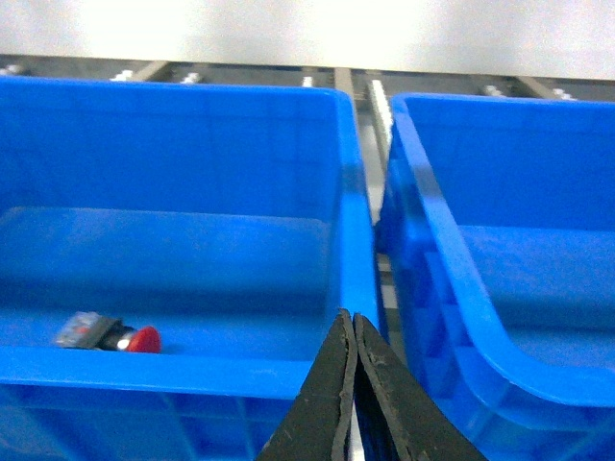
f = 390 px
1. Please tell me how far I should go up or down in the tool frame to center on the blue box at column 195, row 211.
Move 0.140 metres down.
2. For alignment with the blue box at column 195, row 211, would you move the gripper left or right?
Going by the photo, left.
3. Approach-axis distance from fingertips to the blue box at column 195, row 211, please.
Still 0.349 metres.
